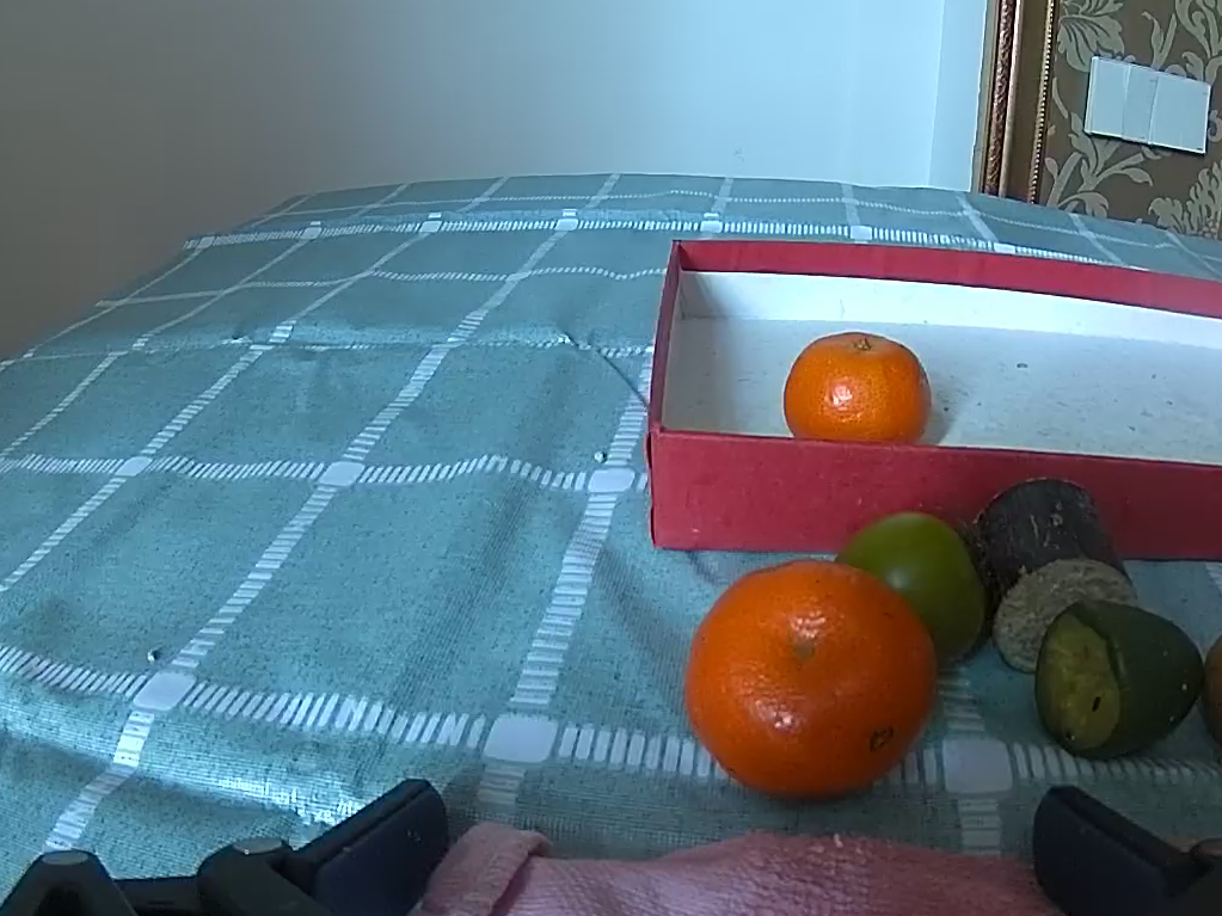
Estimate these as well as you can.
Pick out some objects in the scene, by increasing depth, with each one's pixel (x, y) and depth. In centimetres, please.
- green cucumber piece: [1112, 678]; 15.8 cm
- green lime: [920, 555]; 17.8 cm
- wood log piece: [1045, 545]; 18.4 cm

